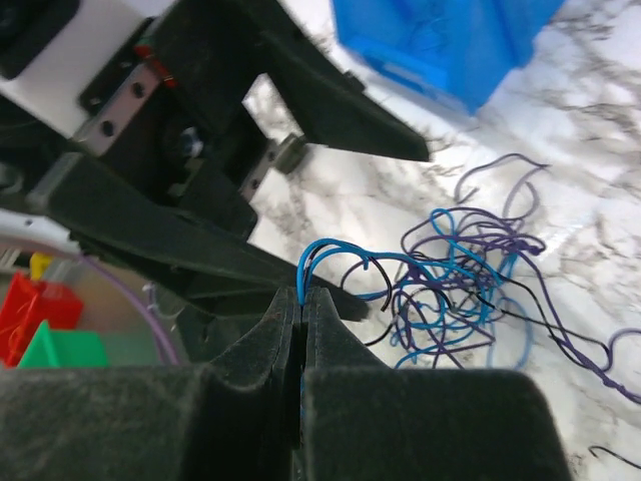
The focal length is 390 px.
What is the direct line distance between the point at (63, 162) and the point at (557, 199)?
A) 513 mm B) 297 mm
Answer:
B
What is the direct line distance between the point at (118, 311) and the point at (590, 300)?
A) 318 mm B) 592 mm C) 92 mm D) 171 mm
Answer:
B
What is the direct line distance between the point at (618, 440) and the point at (565, 127)?
A) 73 mm B) 43 mm C) 211 mm D) 124 mm
Answer:
C
camera to the point at (118, 311) distance pls
A) 589 mm B) 4911 mm C) 1195 mm D) 2423 mm
Answer:
A
Report the depth value at the point at (590, 300).
A) 255 mm B) 626 mm C) 980 mm D) 400 mm
Answer:
A
is the point at (618, 440) further away than 130 mm from cam
A) No B) Yes
Answer:
B
